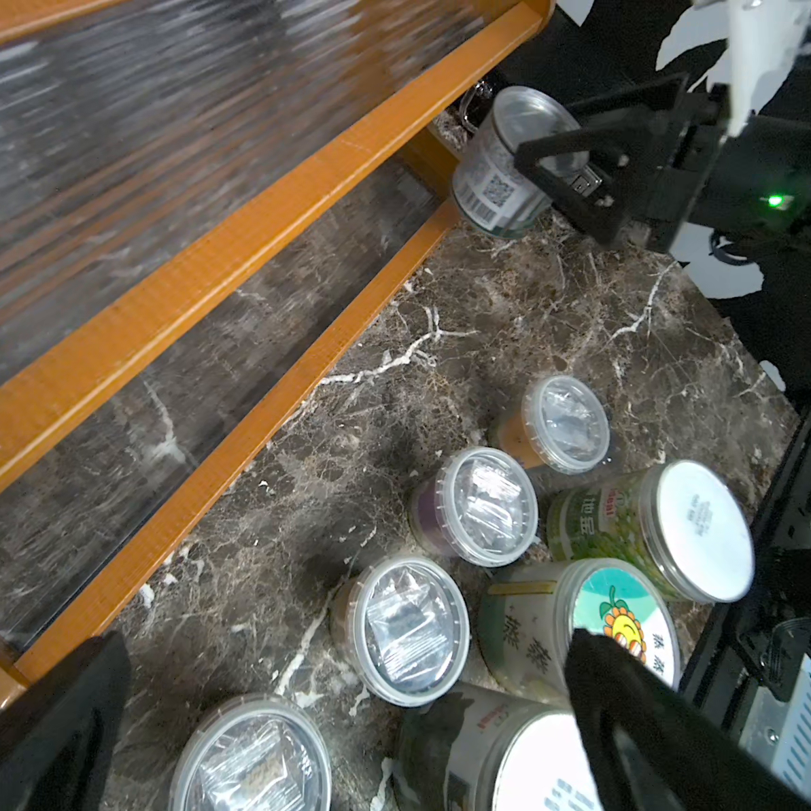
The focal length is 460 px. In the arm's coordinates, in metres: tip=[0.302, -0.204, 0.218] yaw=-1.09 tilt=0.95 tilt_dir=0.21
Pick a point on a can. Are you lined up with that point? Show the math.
Can: at (503, 202)
Where the gripper would land if it went straight down: (231, 632)
Error right in the image ≈ 0.145 m
Error up in the image ≈ 0.249 m
Image right, in the arm's axes = (cos(yaw), sin(yaw)) = (cos(-1.09), sin(-1.09)) = (0.462, -0.887)
Image up, in the arm's axes = (-sin(yaw), cos(yaw)) = (0.887, 0.462)
Move = error right × image right + error up × image up = 0.145 × (0.462, -0.887) + 0.249 × (0.887, 0.462) = (0.288, -0.014) m
Goal = tip + move = (0.302, -0.204) + (0.288, -0.014) = (0.590, -0.218) m
Distance to move = √(0.288² + (-0.014)²) = 0.288 m
Lined up (within 0.02 m)? 0.288 ≥ 0.02, so no
